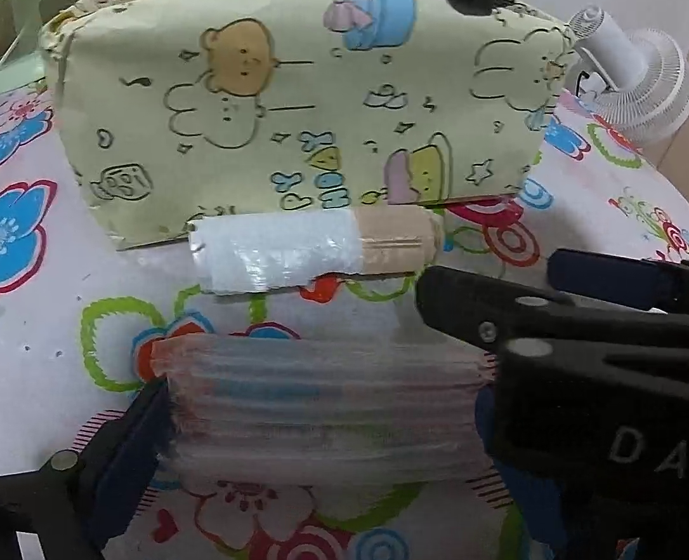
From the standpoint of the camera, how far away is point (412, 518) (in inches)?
3.89

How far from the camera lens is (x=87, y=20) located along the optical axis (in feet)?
0.224

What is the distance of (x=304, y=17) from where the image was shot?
0.088m

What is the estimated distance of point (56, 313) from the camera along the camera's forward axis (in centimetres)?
12.5

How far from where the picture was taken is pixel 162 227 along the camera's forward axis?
138 mm

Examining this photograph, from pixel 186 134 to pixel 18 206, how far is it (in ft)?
0.462

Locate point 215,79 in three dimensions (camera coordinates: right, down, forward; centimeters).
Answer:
(-3.6, -5.7, 9.6)

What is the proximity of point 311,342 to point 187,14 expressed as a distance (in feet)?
0.341

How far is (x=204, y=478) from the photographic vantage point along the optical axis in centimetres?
9.9

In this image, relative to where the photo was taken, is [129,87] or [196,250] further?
[196,250]

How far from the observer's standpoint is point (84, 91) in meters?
0.083

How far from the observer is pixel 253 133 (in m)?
0.116

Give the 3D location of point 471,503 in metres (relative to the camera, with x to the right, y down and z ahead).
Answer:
(0.040, 0.069, 0.102)

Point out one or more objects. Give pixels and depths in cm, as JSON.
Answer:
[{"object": "patterned box", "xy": [308, 100], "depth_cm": 11.2}, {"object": "roll", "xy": [314, 244], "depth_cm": 13.7}]

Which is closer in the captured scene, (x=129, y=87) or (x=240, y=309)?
(x=129, y=87)

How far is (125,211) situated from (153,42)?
6.6cm

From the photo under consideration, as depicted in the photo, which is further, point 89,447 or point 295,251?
point 295,251

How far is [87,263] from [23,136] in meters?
0.172
